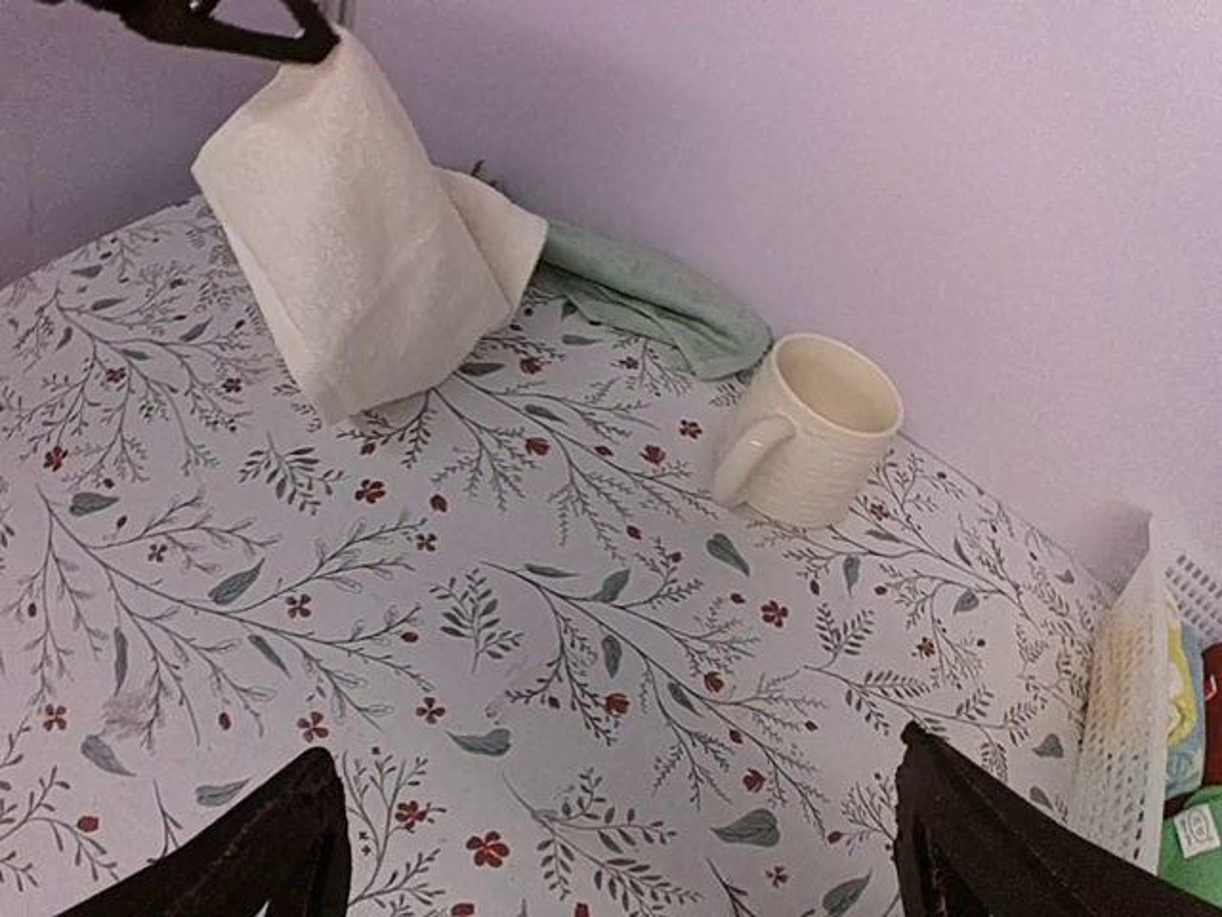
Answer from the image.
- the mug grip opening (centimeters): 8.7
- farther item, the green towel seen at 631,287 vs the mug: green towel
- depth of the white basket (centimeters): 25.6
